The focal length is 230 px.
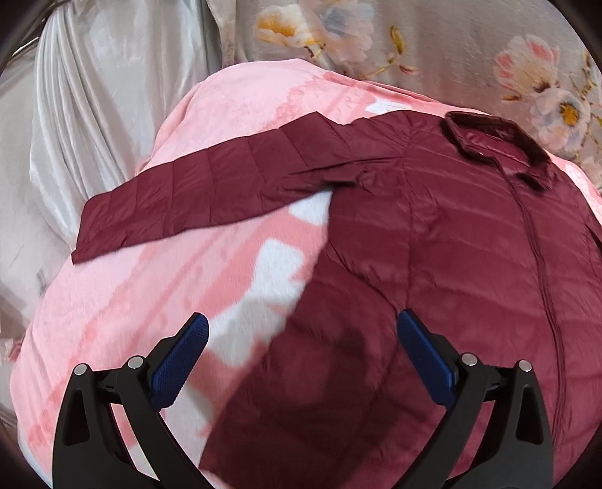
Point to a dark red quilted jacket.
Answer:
[452, 256]

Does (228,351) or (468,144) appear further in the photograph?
(468,144)

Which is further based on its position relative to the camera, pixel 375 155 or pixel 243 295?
pixel 375 155

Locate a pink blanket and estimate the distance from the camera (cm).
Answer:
(158,286), 19.5 cm

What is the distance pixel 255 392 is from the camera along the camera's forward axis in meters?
0.12

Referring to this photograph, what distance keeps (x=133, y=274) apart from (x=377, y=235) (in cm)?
25.9

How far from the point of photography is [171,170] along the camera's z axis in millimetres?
305

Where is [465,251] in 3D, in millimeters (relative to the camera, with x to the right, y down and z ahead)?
(151, 7, 172)

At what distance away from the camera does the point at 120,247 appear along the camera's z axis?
0.768 ft

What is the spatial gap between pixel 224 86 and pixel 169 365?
488 mm

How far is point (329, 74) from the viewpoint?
1.460 ft

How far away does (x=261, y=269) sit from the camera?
0.20 m

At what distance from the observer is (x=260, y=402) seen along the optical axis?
0.376 ft

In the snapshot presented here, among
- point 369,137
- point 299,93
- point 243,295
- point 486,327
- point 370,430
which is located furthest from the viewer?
point 299,93

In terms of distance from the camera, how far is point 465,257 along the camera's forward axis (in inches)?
6.62

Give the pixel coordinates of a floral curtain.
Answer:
(414, 45)

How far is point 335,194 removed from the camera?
24.3 cm

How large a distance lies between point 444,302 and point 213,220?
23.6 centimetres

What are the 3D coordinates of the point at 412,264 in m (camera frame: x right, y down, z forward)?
(0.092, 0.016, 0.174)

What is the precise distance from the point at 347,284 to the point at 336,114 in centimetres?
32.3
